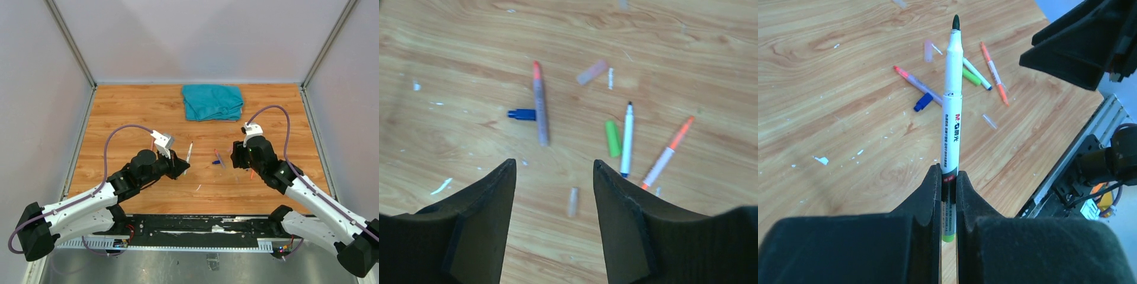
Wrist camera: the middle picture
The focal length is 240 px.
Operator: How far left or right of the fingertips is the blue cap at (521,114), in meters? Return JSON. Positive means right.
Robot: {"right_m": -0.035}
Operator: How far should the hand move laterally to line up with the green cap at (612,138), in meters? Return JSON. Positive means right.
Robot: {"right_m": 0.070}
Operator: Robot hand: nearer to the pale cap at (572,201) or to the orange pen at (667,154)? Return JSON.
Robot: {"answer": "pale cap"}
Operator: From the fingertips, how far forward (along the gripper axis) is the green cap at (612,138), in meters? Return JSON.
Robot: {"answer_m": 0.092}
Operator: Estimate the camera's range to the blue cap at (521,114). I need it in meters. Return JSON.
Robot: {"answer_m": 0.288}
